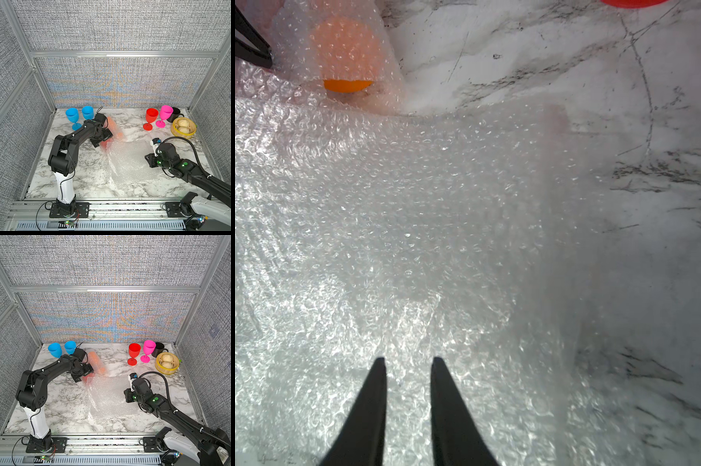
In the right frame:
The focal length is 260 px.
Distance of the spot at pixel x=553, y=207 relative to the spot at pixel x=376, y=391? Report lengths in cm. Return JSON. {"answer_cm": 17.6}
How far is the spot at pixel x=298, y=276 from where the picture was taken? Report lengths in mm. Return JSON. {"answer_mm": 182}
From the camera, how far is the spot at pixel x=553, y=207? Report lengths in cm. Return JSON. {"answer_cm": 21.4}
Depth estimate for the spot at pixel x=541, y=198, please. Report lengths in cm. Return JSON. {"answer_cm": 21.6}
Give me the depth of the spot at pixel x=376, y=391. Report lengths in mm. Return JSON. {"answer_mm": 73}
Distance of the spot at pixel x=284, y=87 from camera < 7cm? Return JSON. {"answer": false}
